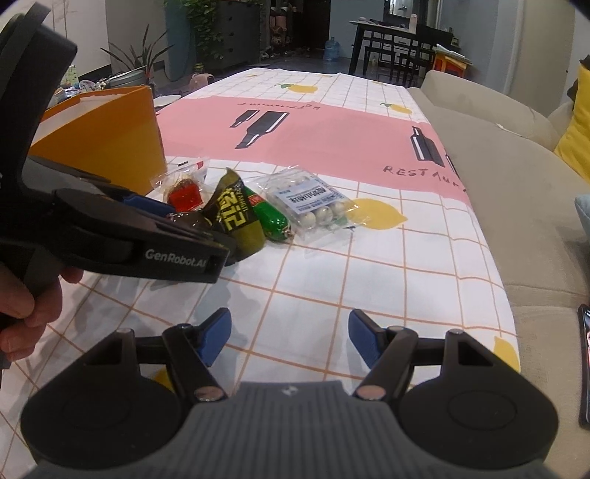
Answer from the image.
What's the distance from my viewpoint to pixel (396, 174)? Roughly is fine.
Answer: 32cm or so.
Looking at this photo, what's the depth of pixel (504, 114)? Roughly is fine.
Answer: I'd say 65cm.
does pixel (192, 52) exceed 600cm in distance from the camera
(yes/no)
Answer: no
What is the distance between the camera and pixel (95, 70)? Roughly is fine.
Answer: It's 129cm away.
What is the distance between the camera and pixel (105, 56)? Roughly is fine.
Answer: 131cm.
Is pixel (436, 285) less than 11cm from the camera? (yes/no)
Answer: no
